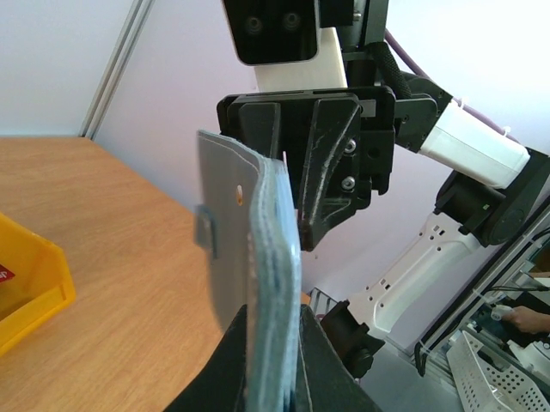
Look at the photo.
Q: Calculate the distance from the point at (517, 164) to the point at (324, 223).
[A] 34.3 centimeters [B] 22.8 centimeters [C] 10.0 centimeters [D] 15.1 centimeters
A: A
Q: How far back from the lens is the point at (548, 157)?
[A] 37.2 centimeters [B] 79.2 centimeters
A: A
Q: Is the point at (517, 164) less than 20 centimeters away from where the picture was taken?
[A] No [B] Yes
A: A
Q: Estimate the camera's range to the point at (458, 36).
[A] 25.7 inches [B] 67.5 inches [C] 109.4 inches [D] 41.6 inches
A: A
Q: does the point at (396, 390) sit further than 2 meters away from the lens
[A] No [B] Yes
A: A
